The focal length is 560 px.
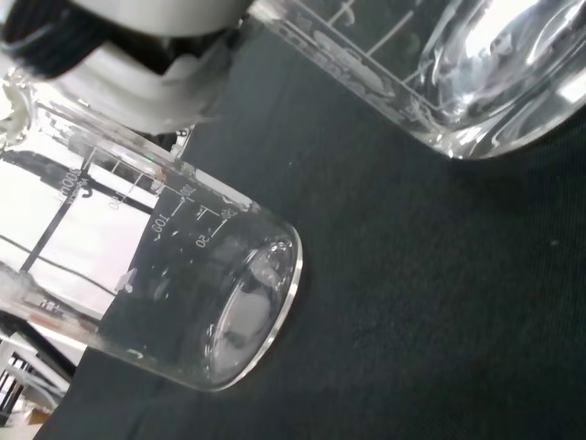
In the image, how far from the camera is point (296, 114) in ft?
0.900

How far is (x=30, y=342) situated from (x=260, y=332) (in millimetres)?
520

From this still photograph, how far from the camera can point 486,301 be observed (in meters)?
0.101

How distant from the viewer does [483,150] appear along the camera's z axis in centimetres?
12.5

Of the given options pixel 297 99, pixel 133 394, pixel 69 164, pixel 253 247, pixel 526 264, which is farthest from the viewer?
pixel 297 99

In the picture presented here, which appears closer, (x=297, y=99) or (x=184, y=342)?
(x=184, y=342)

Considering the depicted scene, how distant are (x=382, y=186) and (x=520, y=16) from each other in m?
0.061

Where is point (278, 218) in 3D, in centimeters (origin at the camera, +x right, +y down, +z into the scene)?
(-0.6, -0.1, 18.8)

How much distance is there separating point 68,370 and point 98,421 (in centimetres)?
34.3

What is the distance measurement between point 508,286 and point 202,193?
98mm

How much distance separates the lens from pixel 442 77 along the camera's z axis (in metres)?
0.120

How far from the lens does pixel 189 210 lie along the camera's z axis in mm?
164

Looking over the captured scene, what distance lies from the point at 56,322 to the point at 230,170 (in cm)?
19.4

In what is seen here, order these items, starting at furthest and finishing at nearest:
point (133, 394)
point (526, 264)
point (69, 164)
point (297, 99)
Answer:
point (297, 99), point (133, 394), point (69, 164), point (526, 264)

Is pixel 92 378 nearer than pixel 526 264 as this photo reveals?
No

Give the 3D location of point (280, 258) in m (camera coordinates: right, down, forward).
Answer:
(-0.005, 0.012, 0.174)

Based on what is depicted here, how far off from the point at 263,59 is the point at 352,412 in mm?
354

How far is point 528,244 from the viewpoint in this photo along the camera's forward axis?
3.93 inches

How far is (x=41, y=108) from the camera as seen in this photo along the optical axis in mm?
142

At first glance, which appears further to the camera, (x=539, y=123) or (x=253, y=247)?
(x=253, y=247)

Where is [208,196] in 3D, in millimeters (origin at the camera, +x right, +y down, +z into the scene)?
(-27, -7, 170)

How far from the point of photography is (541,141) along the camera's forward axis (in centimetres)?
11.1

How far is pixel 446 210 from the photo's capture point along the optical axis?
126 millimetres
